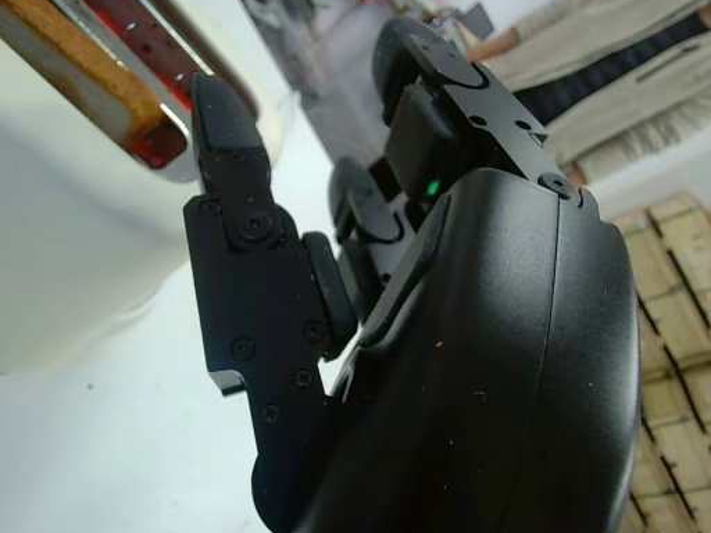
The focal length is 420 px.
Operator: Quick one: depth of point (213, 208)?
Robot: Roughly 8.3 centimeters from the viewpoint.
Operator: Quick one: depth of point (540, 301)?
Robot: Roughly 6.5 centimeters from the viewpoint.
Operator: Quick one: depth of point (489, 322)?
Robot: Roughly 6.1 centimeters from the viewpoint.
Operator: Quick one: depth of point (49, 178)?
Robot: Roughly 10.8 centimeters from the viewpoint.
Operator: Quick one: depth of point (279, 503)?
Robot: Roughly 6.3 centimeters from the viewpoint.
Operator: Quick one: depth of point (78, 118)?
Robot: Roughly 10.7 centimeters from the viewpoint.
